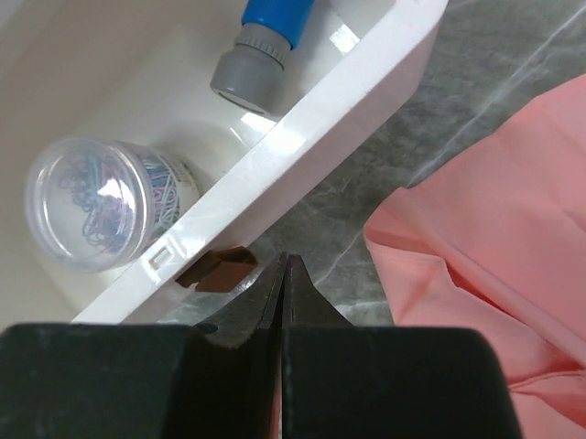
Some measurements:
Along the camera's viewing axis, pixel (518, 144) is 8.7 inches out.
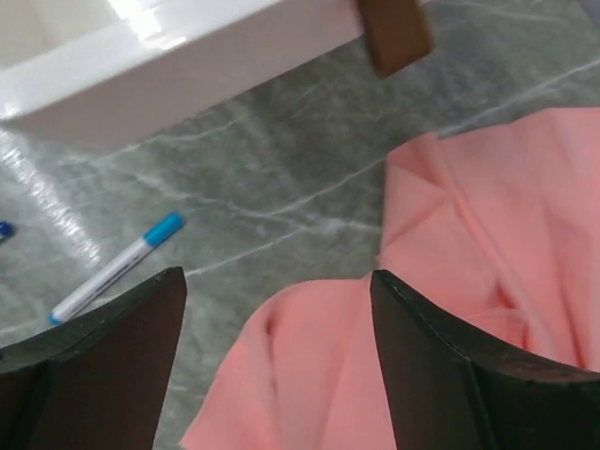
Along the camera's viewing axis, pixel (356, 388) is 11.9 inches out.
